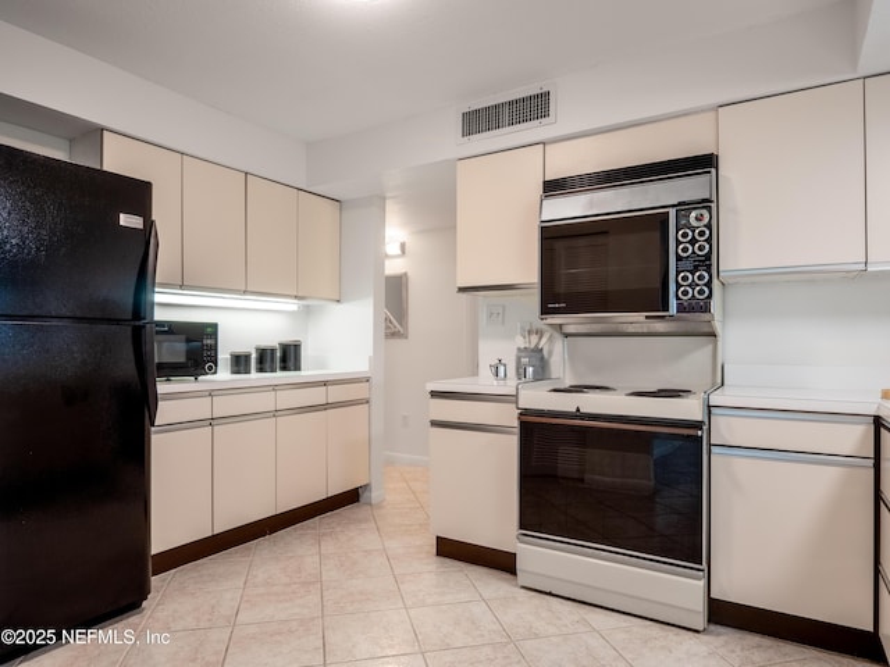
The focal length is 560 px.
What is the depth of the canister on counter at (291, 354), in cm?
379.7
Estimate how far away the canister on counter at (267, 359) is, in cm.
359.8
